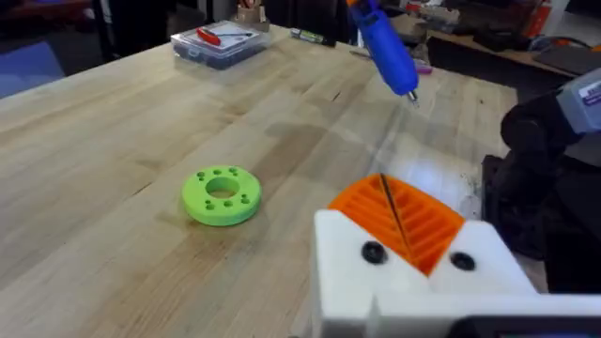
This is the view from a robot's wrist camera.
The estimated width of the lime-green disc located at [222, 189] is 0.086 metres.
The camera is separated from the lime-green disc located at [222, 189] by 0.413 metres.
